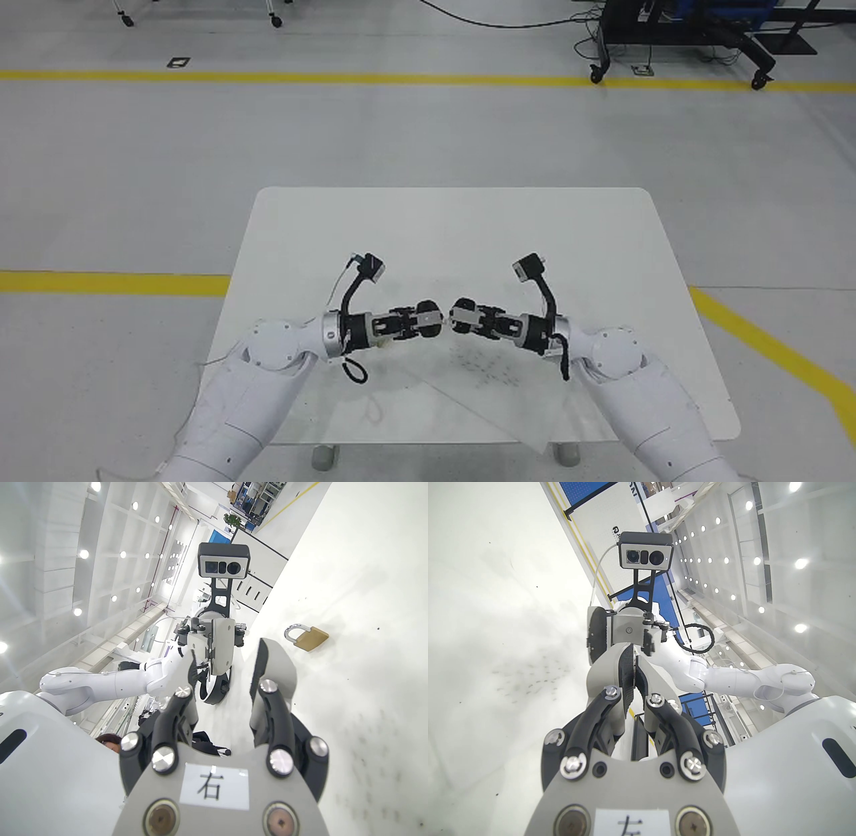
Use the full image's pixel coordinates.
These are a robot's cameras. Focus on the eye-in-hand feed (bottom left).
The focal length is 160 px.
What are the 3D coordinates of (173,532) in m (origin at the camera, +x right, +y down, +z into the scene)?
(-1.493, -4.308, 5.749)

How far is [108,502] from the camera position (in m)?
2.879

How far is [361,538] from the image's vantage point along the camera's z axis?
0.248 meters

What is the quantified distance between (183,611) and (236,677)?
602.4cm

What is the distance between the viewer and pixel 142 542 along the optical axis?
14.667 ft

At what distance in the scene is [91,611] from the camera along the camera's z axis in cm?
382.2

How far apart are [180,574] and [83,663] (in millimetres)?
4389

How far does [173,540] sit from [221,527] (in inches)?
72.44

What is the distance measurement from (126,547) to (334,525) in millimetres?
5040

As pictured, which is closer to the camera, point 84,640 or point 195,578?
point 84,640

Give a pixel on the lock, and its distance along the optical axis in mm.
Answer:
[308, 638], 255 mm

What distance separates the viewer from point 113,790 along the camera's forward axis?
0.281 metres

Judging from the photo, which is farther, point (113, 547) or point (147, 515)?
point (147, 515)

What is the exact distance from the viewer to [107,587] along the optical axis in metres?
3.968

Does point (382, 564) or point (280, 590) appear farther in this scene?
point (280, 590)

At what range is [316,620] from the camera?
11.32 inches

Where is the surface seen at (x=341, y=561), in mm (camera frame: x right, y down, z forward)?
(234, -160, 277)

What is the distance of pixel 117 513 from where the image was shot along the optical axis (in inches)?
127.10
